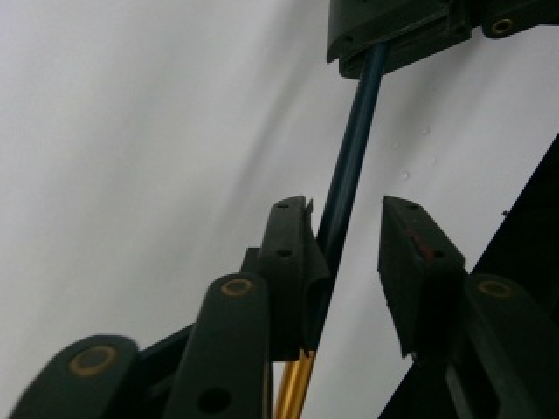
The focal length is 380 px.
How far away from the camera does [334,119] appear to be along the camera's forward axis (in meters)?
0.169

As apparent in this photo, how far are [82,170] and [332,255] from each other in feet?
0.429

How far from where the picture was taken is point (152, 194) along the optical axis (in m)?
0.175

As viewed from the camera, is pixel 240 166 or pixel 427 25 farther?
pixel 240 166

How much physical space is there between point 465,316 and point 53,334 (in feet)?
0.624

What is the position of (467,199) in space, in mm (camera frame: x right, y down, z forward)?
(91, -5, 177)

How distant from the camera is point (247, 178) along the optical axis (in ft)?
0.570

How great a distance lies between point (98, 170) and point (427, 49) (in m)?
0.141

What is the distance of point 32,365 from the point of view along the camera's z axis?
191 millimetres

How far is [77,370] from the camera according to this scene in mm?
55

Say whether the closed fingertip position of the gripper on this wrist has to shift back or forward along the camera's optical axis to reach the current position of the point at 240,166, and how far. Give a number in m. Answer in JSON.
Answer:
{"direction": "forward", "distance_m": 0.060}

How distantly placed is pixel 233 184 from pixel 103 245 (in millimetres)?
66

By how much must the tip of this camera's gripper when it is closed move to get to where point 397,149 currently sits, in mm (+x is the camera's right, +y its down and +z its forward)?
(36, -35, 59)

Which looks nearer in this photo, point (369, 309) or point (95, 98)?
point (95, 98)

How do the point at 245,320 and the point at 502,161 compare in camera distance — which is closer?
the point at 245,320

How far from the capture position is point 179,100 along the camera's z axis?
0.545 feet

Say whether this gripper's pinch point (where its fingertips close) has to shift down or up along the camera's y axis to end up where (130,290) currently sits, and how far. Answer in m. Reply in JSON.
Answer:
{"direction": "down", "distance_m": 0.031}

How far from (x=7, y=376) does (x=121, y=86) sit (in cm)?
15.0

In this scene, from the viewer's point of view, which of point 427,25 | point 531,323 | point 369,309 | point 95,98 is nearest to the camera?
point 531,323

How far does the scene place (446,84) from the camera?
0.544ft

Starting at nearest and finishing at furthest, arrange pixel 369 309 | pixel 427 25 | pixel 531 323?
pixel 531 323 < pixel 427 25 < pixel 369 309

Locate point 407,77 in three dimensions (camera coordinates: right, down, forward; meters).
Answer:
(0.057, -0.059, 0.165)

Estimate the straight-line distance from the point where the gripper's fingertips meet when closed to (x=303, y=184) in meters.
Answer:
0.065

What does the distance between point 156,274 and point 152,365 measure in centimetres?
12.3

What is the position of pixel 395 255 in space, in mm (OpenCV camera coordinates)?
(28, 11, 91)

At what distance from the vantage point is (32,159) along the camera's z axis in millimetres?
171

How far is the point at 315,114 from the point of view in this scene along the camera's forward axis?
0.168m
